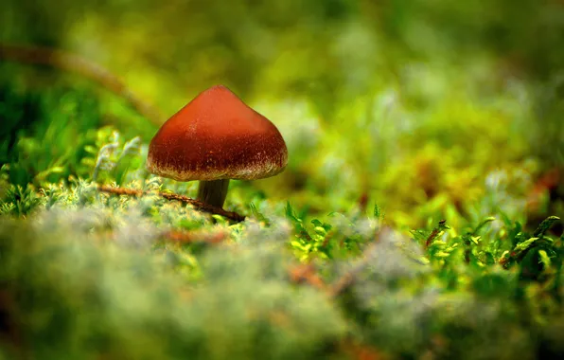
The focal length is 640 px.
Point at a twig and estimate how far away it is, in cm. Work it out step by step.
Position in the image: (177, 198)
Edge pixels: (99, 185), (243, 217)
Span in pixels = sqrt((243 - 99)^2 + (217 - 185)^2) = 148 px
True span: about 3.2 cm
Distance = focal length * true span / span in pixels = 640 * 3.2 / 148 = 13.8 cm
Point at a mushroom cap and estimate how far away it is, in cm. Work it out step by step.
Position in the image: (217, 141)
Edge pixels: (150, 142), (283, 140)
Span in pixels = sqrt((283 - 150)^2 + (142 - 140)^2) = 133 px
True span: about 2.9 cm
Distance = focal length * true span / span in pixels = 640 * 2.9 / 133 = 14.0 cm
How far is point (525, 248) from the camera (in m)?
0.14
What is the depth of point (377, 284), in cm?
11.1
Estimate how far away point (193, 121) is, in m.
0.14
